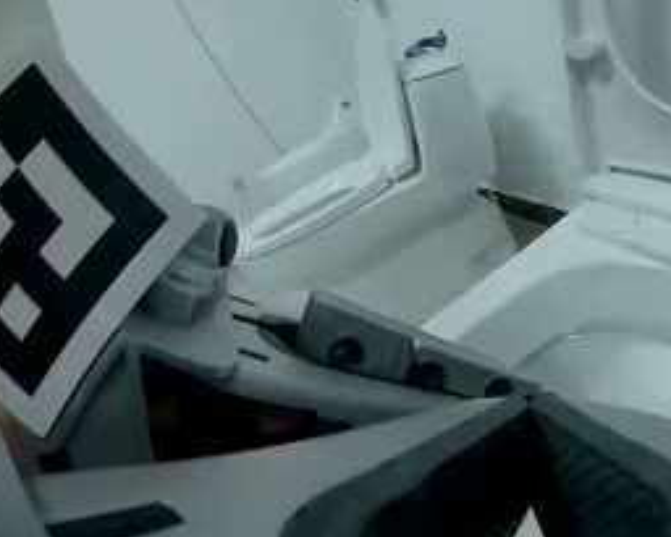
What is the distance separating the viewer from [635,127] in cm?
29.2

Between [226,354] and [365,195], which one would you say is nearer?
[226,354]

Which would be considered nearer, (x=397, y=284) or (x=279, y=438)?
(x=279, y=438)

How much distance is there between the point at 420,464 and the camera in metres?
0.079

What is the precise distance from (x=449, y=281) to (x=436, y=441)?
41.46 inches

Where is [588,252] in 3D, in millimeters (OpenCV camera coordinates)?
(244, -10, 337)

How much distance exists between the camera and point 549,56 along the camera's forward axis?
73.9cm

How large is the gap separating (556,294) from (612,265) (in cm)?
6.3

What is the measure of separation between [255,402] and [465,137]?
929 millimetres

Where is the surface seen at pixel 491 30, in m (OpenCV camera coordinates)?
(0.368, -0.647, 0.897)

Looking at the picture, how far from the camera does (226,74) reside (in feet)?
7.939

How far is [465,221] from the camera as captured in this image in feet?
3.454

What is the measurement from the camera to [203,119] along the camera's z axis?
2502mm

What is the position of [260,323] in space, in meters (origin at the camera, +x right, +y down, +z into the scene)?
(-0.029, 0.021, 0.167)

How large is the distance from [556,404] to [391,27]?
1.745 meters

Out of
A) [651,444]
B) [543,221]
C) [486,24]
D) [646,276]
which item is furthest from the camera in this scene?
[543,221]

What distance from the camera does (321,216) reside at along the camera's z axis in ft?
3.095

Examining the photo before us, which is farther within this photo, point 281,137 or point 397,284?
point 281,137

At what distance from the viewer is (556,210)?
3.443ft

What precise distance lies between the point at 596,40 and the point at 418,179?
0.656 metres

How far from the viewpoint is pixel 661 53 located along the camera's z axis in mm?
254

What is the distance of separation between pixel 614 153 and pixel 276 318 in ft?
1.247

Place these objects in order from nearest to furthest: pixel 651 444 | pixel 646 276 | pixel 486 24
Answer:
1. pixel 651 444
2. pixel 646 276
3. pixel 486 24
